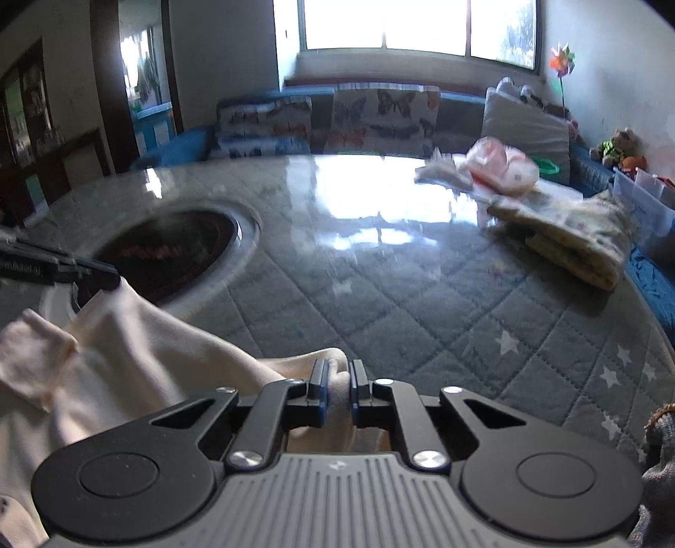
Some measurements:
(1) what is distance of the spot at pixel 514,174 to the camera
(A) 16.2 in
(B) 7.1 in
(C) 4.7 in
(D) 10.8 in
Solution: (A)
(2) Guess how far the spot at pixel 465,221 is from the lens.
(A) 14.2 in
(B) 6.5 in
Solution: (A)
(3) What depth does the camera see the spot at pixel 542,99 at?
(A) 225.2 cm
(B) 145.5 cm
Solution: (B)
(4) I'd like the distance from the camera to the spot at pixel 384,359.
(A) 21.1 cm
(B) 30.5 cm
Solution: (A)
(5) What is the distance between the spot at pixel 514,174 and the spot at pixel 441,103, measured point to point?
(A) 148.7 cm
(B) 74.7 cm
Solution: (A)
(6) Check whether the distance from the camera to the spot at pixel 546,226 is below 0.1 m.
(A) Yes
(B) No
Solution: (B)
